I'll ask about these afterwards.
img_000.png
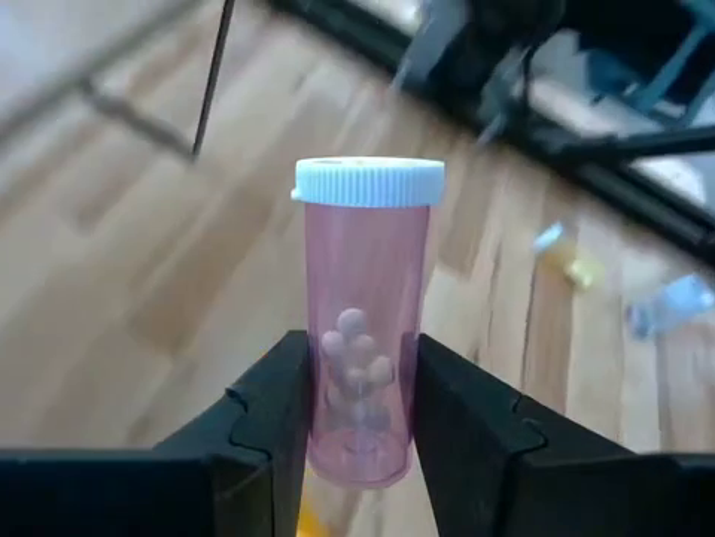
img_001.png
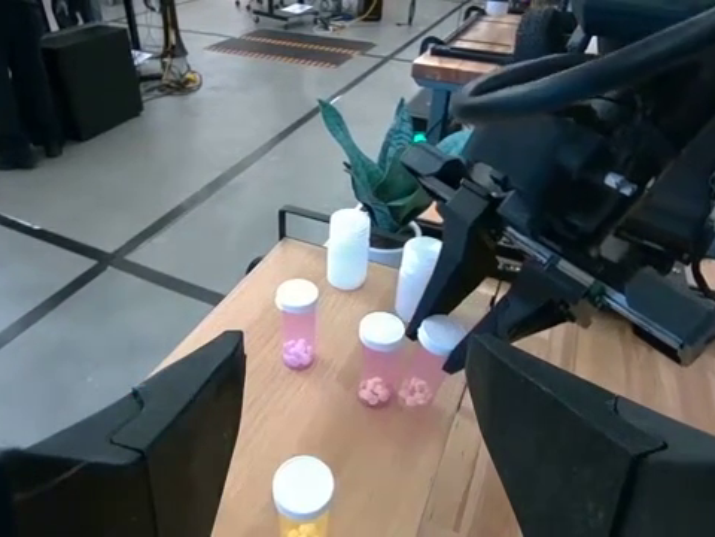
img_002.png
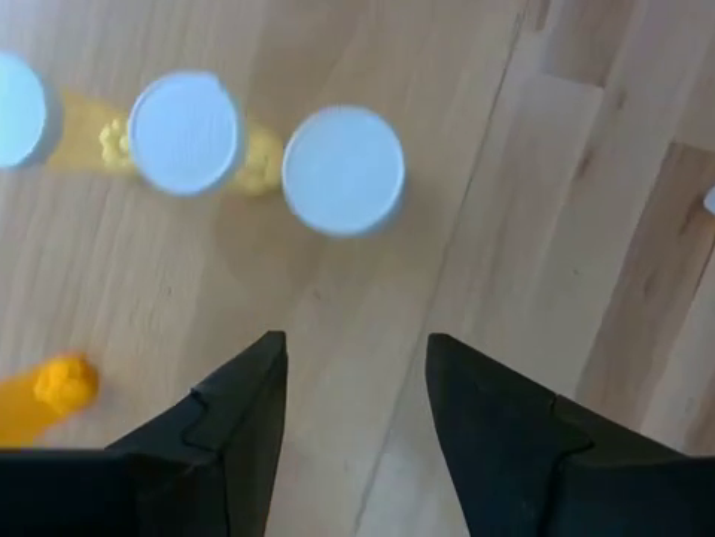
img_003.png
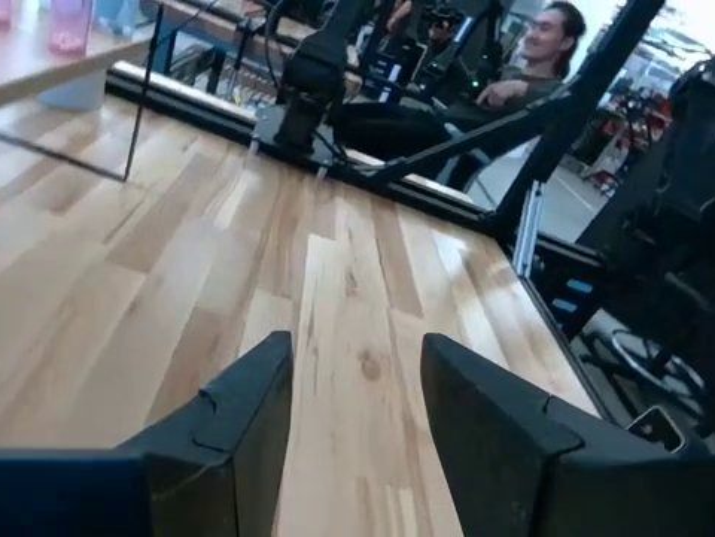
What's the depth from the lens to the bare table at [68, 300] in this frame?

323 mm

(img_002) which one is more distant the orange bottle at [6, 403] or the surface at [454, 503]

The surface at [454, 503]

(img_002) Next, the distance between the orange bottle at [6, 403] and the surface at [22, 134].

89 mm

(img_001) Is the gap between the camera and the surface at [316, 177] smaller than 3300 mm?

Yes

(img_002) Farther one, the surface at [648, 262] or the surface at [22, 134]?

The surface at [648, 262]

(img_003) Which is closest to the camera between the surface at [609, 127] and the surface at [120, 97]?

The surface at [120, 97]

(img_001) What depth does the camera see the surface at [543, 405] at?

80 mm

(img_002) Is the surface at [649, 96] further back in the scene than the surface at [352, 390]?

Yes

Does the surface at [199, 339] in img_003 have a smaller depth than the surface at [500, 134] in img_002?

No

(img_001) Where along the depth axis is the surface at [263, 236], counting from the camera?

2138 mm

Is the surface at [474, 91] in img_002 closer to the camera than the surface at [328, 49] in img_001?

Yes

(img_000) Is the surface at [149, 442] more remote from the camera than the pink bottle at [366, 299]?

Yes

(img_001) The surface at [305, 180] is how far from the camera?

2567 mm

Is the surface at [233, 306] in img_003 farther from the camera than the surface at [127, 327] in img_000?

Yes

